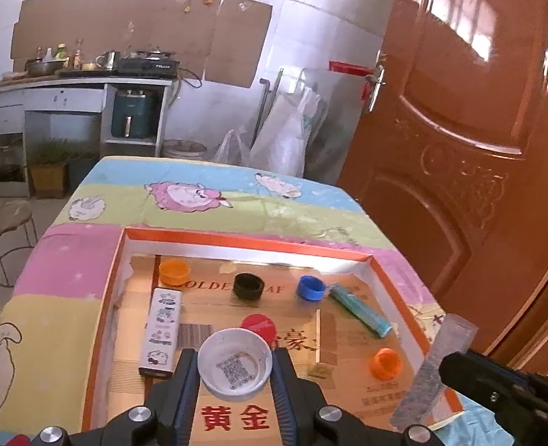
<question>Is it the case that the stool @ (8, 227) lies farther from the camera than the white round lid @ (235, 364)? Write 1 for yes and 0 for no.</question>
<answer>1</answer>
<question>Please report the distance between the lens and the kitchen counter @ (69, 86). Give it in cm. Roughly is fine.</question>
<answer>118 cm.</answer>
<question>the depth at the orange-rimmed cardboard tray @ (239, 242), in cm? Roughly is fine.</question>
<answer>32 cm.</answer>
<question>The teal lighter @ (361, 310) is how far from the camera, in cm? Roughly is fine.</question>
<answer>29 cm.</answer>
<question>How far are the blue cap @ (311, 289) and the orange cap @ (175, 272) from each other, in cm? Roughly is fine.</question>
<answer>14 cm.</answer>
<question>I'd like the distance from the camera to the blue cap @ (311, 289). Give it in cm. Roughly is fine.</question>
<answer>31 cm.</answer>
